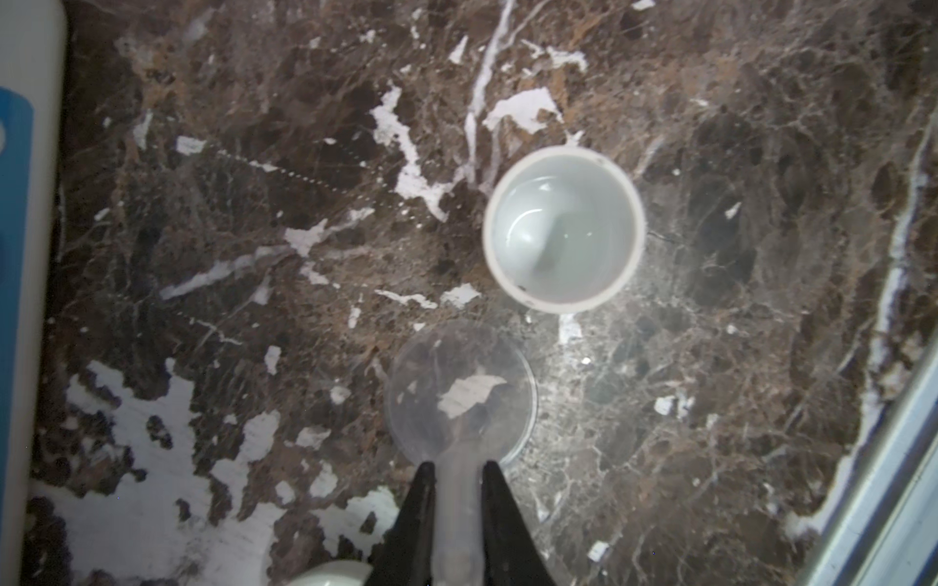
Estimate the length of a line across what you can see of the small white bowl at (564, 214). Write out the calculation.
Actual size ≈ 4.6 cm
Edges: (485, 216), (643, 244)
Apparent size = √((643 − 485)² + (244 − 216)²) = 160 px
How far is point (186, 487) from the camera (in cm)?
14.1
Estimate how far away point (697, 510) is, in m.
0.136
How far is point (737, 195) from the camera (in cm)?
12.7
